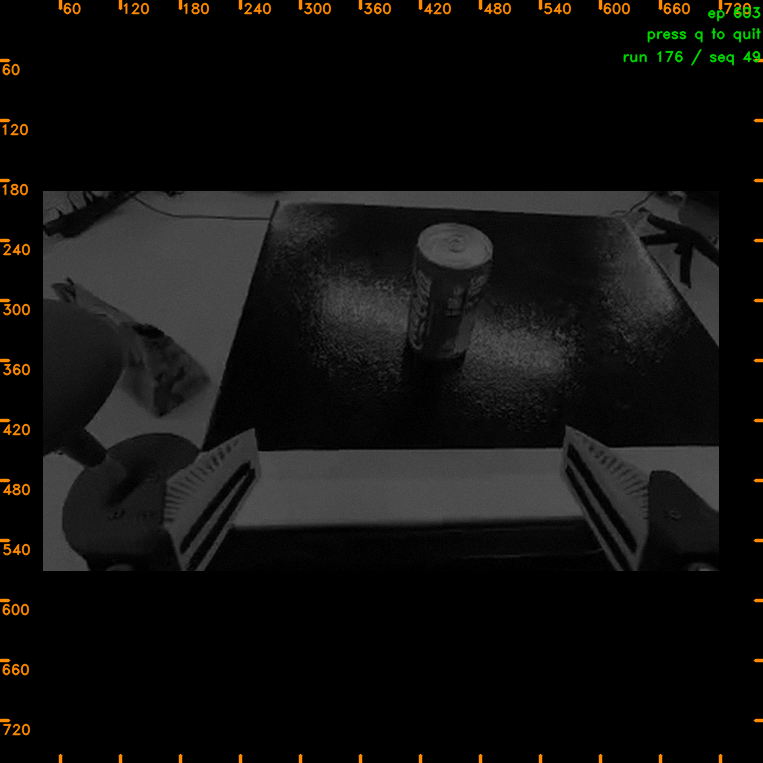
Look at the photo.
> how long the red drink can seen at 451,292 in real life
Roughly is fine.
5 inches
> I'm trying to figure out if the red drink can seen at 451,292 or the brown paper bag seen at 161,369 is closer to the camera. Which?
The red drink can
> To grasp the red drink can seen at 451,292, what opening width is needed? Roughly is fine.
2 inches
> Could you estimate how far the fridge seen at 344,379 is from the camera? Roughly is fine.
13 inches
